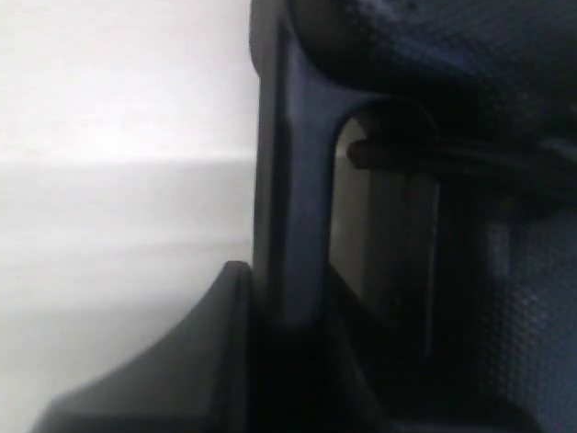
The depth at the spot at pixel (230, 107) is 19.0 cm.
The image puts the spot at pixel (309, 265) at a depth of 9.4 cm.
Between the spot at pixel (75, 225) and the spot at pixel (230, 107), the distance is 8.0 cm.
